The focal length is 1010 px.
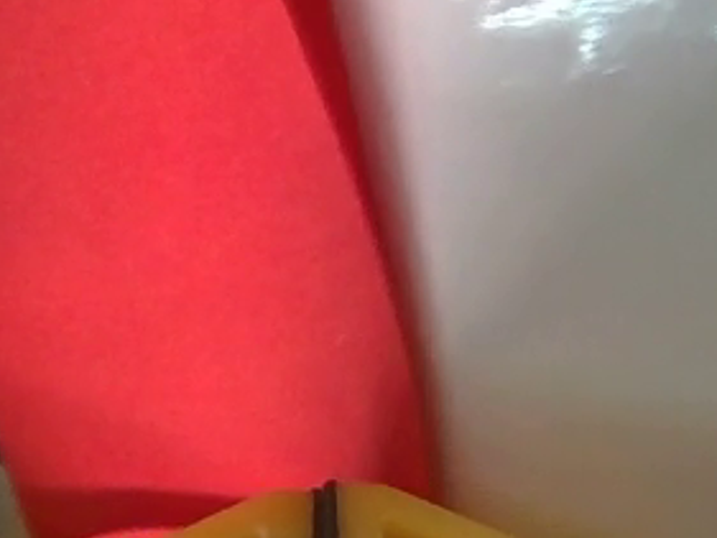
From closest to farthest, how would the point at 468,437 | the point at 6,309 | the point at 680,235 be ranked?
the point at 680,235
the point at 468,437
the point at 6,309

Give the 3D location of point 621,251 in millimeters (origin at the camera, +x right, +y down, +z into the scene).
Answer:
(20, -1, 78)

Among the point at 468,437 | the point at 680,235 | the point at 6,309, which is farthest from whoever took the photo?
the point at 6,309

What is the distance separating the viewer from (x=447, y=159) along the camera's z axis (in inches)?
3.44

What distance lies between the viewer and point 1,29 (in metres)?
0.121

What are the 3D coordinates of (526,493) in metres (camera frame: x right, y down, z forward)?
(0.015, 0.019, 0.091)

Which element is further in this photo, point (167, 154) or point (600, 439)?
point (167, 154)

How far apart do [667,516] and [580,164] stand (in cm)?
2.8

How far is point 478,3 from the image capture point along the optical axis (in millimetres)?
81

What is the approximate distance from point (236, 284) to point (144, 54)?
0.087 ft

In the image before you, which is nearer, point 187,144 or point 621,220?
point 621,220

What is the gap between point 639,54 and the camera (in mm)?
73

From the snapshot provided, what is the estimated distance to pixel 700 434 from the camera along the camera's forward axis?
7.8 centimetres

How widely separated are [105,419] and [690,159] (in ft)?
0.288

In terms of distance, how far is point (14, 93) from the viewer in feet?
0.404

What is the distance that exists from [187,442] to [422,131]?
53 millimetres

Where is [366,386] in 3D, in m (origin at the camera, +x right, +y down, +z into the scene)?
(0.001, 0.011, 0.099)

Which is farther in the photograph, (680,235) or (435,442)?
(435,442)

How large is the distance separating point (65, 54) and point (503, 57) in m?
0.057

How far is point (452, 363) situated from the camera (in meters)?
0.093

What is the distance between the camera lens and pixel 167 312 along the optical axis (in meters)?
0.117

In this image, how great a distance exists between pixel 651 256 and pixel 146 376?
0.069 m

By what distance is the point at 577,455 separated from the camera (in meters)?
0.086
